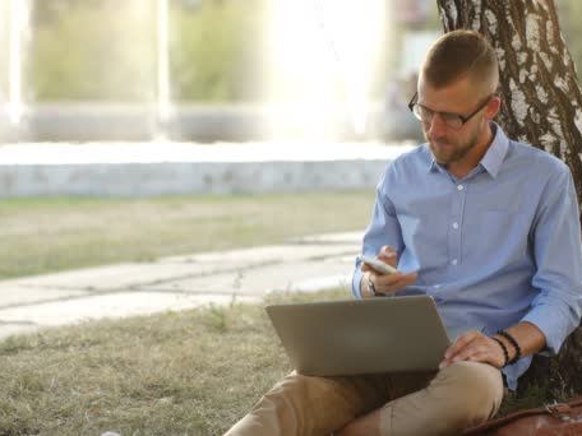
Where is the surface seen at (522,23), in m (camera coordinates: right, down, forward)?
(0.68, -0.57, 6.25)

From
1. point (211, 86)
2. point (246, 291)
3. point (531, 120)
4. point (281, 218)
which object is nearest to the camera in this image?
point (531, 120)

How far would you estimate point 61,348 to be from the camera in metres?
7.82

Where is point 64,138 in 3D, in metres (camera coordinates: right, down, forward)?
(-2.93, -1.03, 27.80)

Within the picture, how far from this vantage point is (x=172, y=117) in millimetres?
34273

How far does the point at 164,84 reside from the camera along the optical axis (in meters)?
46.6

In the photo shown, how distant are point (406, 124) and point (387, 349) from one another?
2365cm

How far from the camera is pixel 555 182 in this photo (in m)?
5.25

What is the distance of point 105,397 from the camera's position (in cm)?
674

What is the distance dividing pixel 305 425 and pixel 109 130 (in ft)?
83.7

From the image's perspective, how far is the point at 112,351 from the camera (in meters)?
7.71

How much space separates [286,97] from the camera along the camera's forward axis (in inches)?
1862

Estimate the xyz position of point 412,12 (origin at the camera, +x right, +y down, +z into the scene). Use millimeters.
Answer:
(3231, -5465, 56853)

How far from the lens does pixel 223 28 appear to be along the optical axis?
1787 inches

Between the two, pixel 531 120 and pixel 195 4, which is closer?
pixel 531 120

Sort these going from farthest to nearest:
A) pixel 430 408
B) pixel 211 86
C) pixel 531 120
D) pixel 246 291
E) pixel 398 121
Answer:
pixel 211 86 → pixel 398 121 → pixel 246 291 → pixel 531 120 → pixel 430 408

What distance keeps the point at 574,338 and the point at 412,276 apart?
1.55 m

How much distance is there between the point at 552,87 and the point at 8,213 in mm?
9353

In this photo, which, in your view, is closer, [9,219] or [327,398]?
[327,398]

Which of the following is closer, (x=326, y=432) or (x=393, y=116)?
(x=326, y=432)

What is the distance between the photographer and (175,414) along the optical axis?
6383 mm

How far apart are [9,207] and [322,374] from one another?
10741 millimetres

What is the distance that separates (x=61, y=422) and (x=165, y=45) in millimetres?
37721
